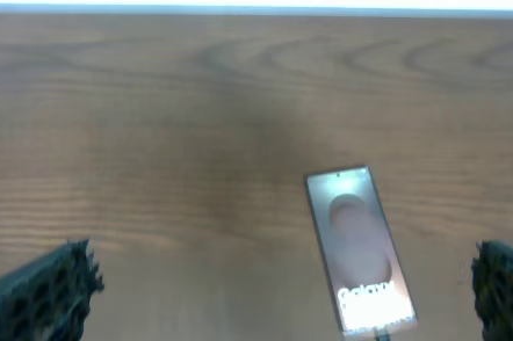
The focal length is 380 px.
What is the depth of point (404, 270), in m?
0.390
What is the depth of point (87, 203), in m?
0.400
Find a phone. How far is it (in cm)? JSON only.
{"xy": [370, 298], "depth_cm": 36.6}
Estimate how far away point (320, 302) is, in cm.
37.0
